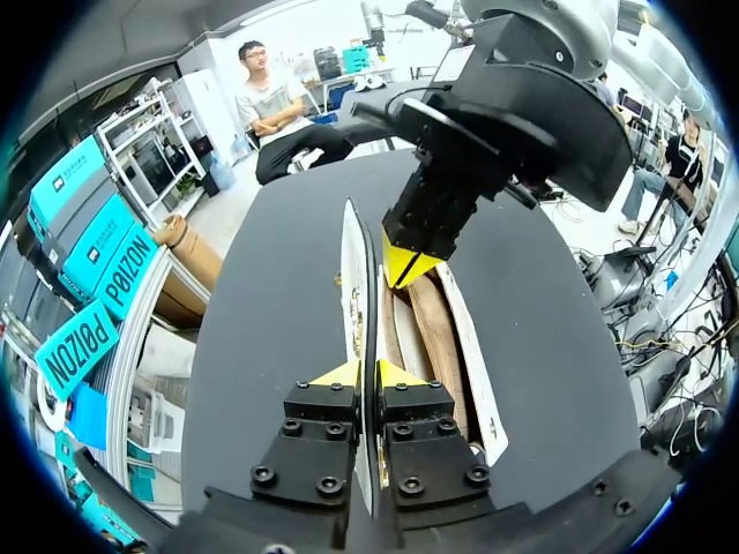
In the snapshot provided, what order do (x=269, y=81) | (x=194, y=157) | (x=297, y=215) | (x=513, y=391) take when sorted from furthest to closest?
(x=194, y=157)
(x=269, y=81)
(x=297, y=215)
(x=513, y=391)

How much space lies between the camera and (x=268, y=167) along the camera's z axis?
3.993ft

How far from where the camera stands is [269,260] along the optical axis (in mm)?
466

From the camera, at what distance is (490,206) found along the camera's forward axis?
1.417 ft

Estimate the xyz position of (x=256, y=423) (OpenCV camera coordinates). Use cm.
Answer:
(-15.6, 20.6, 26.8)

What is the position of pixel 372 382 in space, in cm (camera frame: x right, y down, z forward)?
(0.2, 5.0, 10.6)

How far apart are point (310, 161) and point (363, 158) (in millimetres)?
1036

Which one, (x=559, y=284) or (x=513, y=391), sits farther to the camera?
(x=559, y=284)

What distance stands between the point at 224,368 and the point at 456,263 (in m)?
0.41

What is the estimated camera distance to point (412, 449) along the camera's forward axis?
0.195 feet

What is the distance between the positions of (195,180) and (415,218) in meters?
4.41

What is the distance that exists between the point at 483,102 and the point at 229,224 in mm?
2830

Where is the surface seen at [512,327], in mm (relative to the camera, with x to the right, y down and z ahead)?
(191, 70, 282)

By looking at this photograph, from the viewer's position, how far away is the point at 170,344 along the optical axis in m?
0.88

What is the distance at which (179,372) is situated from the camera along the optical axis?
0.93 metres

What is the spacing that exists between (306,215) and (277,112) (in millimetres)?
1317

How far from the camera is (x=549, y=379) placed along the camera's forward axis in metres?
0.23

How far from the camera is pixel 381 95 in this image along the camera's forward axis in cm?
129.6

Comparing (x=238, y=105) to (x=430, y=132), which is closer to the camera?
(x=430, y=132)

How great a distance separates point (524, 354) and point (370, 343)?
255mm

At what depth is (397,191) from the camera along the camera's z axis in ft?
1.71

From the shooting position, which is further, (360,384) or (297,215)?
(297,215)

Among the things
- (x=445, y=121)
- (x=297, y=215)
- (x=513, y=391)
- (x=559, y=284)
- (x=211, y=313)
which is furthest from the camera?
(x=297, y=215)
